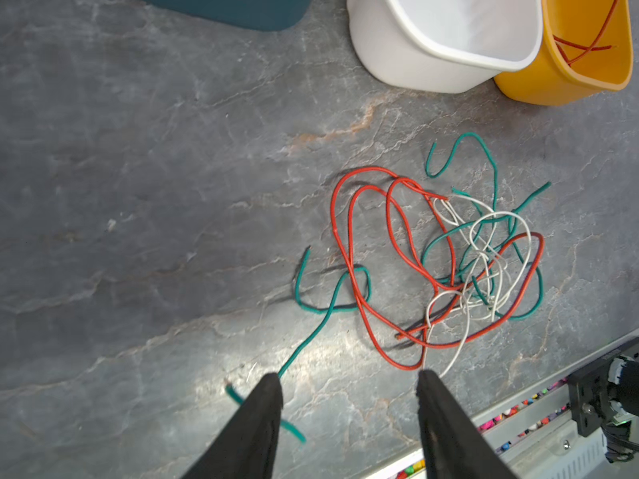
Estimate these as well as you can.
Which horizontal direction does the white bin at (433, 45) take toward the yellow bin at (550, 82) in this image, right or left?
Right.
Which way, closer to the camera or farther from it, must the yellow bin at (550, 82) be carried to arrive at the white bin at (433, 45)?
Closer.
